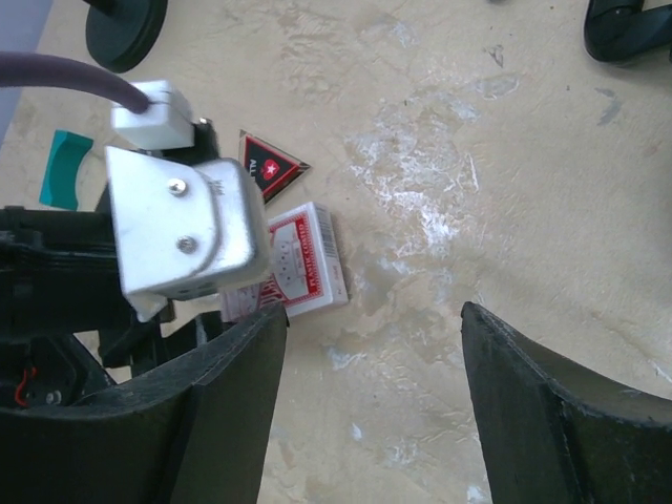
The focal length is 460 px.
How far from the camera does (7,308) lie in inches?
7.39

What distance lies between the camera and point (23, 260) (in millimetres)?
189

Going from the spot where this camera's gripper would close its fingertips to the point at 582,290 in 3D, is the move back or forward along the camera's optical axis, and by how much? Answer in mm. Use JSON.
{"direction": "forward", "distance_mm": 69}

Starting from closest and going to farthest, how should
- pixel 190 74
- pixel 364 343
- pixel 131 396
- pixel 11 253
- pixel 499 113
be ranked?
pixel 131 396 < pixel 11 253 < pixel 499 113 < pixel 364 343 < pixel 190 74

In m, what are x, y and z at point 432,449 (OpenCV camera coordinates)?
(0.054, 0.111, 0.249)

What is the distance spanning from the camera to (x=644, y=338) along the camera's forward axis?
0.20 meters

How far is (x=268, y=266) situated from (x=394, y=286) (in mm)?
131

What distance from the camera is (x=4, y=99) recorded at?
0.62 m

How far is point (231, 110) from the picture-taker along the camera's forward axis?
1.225 feet

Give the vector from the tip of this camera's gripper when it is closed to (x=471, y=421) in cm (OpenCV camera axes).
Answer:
(6.2, 6.3, 9.1)

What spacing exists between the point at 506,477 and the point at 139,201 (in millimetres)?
133

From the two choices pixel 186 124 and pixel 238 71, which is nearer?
pixel 186 124

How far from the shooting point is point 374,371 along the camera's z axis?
275mm

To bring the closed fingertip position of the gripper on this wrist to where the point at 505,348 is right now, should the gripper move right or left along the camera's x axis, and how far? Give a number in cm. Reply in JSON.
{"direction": "right", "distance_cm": 2.7}

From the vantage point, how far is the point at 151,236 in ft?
0.49

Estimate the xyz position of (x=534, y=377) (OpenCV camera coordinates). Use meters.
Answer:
(0.038, 0.024, 0.083)

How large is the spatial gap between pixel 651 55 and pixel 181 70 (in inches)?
14.27

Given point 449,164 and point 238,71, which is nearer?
point 449,164

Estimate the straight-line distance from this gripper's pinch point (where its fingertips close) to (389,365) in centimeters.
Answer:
13.0

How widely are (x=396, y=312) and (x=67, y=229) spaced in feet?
0.56

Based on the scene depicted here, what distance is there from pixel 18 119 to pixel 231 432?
2.075 ft

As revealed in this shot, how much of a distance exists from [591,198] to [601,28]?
82 millimetres

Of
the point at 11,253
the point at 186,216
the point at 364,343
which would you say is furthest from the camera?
the point at 364,343

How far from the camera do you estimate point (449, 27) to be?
27.6cm

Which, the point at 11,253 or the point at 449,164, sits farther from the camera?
the point at 449,164

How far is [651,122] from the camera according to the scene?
0.683 feet

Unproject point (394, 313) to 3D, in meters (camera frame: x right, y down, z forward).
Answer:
(0.036, 0.037, 0.272)
